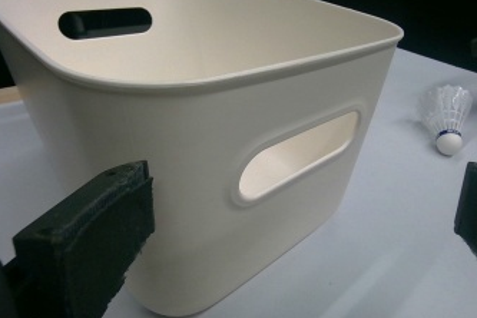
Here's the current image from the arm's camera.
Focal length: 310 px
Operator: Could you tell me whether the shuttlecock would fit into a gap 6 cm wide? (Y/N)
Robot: Y.
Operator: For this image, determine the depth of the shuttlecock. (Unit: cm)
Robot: About 35.8 cm.
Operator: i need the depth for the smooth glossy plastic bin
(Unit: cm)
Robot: About 9.6 cm.
